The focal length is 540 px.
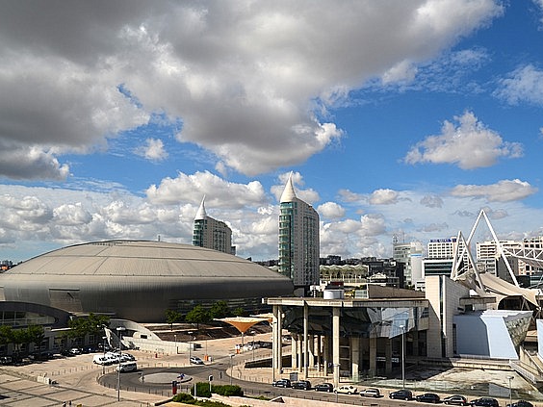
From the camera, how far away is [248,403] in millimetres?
58927

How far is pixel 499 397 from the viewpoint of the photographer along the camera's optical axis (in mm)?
62632

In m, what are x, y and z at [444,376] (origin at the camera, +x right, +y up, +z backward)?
(25.12, -25.30, -78.11)

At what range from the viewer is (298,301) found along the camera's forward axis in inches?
3074

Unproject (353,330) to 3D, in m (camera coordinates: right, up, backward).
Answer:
(11.75, -18.25, -76.81)

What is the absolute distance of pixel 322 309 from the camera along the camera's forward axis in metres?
77.2

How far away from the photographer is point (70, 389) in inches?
2798

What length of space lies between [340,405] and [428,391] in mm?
17132

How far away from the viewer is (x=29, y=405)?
202 ft

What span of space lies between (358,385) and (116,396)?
31.1 metres

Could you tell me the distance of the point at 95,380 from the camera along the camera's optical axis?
77.9 m

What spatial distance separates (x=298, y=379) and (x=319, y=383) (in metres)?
3.65

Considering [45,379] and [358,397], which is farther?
[45,379]

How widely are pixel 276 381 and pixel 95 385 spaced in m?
24.9

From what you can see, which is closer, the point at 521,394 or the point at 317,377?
the point at 521,394

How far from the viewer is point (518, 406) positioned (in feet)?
187

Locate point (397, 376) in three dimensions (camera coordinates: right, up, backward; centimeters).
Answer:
(1835, -2542, -7855)

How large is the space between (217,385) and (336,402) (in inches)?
655

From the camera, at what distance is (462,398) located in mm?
61114

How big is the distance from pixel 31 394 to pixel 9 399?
143 inches

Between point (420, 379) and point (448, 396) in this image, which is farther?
point (420, 379)
